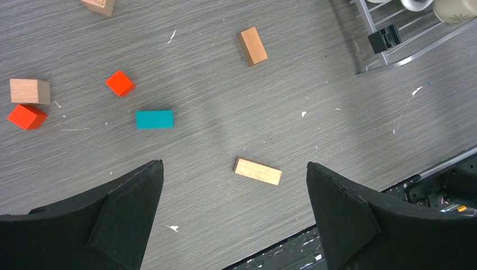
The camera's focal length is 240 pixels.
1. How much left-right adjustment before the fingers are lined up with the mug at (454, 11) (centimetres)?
Right 31 cm.
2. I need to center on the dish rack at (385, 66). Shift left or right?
Right.
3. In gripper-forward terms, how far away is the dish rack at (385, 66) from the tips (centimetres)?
23 cm.
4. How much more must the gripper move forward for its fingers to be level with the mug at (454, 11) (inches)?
11 in.
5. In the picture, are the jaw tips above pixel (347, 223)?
Yes.
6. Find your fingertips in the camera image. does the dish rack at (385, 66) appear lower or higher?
Higher.
